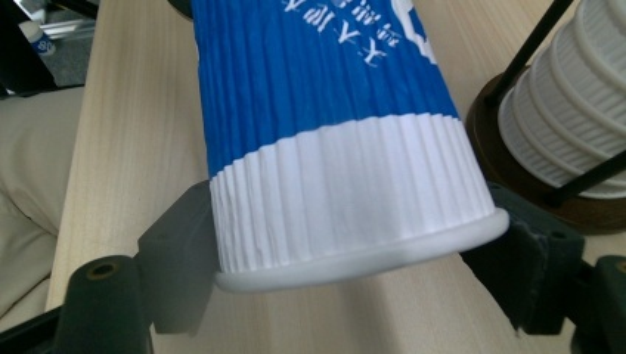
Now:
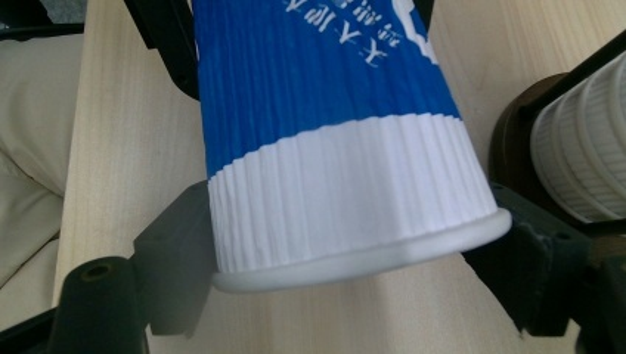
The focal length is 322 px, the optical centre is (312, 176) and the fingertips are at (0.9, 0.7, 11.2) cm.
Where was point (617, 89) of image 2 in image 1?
[557, 63]
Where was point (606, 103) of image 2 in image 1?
[552, 77]
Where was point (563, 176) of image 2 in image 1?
[531, 146]
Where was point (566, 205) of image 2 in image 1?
[540, 174]
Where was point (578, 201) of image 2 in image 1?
[550, 168]
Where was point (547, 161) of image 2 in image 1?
[515, 137]
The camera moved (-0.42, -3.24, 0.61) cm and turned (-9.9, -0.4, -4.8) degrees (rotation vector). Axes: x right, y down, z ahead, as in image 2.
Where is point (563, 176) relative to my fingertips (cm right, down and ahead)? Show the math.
In image 1: (531, 146)
Lens distortion: small
Corrected for the turn = (531, 146) rotated by (9.9, 0.4, 4.8) degrees = (544, 108)
Disparity in y = 108 - 176 = -68 px
Pixels from centre = 108 - 176 = -68 px
Depth = (focal length * move down - pixels from centre * move ahead) / disparity = (322 * (-3.24) - (-68) * 0.61) / (-68) = (-1043.28 - (-41.48)) / (-68) = -1001.8 / (-68) = 14.7 cm
Right of the camera = (x - centre x) * depth / focal length = (563 - 312) * 14.7 / 322 = 11.5 cm
Down from the camera = (y - centre y) * depth / focal length = (176 - 176) * 14.7 / 322 = 0.0 cm
Offset = (right, down, depth) - fingertips = (11.5, 0.0, 14.7) - (0.9, 0.7, 11.2) = (10.6, -0.7, 3.5) cm
Is that point where the fingertips would close? no
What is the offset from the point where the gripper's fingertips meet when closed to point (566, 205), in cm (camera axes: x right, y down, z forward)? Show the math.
In image 1: (540, 174)
Lens distortion: small
Corrected for the turn = (540, 174) rotated by (9.9, 0.4, 4.8) degrees = (548, 137)
Disparity in y = 137 - 205 = -68 px
Pixels from centre = 137 - 176 = -39 px
Depth = (focal length * move down - pixels from centre * move ahead) / disparity = (322 * (-3.24) - (-39) * 0.61) / (-68) = (-1043.28 - (-23.79)) / (-68) = -1019.49 / (-68) = 15.0 cm
Right of the camera ~ 12.0 cm
Down from the camera ~ 1.4 cm
Offset = (right, down, depth) - fingertips = (12.0, 1.4, 15.0) - (0.9, 0.7, 11.2) = (11.1, 0.7, 3.8) cm
Is that point where the fingertips would close? no
